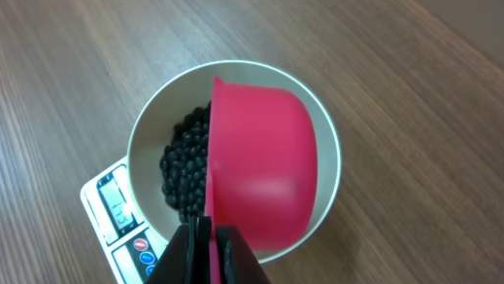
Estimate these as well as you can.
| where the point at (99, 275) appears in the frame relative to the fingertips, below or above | below |
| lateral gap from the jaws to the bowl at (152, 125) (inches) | left by 2.1 |
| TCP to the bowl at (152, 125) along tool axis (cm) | 18.7 |
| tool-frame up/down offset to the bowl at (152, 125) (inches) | down by 1.9 |
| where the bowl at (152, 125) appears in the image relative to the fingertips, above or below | above |
